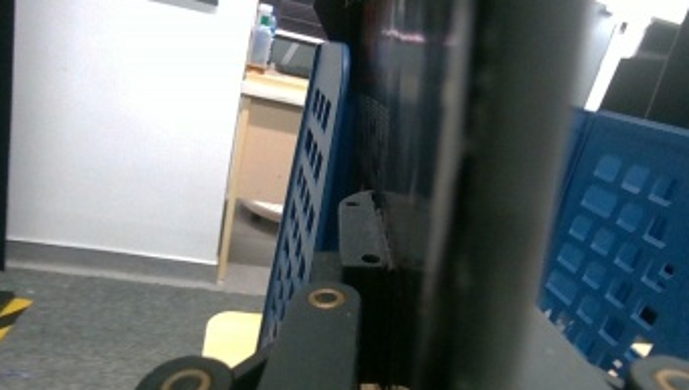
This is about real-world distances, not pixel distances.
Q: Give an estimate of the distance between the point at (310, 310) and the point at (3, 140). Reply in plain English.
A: The point at (310, 310) and the point at (3, 140) are 1.2 metres apart.
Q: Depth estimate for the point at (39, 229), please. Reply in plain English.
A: The point at (39, 229) appears at a camera distance of 1.4 metres.
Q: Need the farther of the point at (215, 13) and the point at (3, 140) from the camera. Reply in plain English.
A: Comparing how far the point at (215, 13) and the point at (3, 140) are from the camera, the farther is the point at (215, 13).
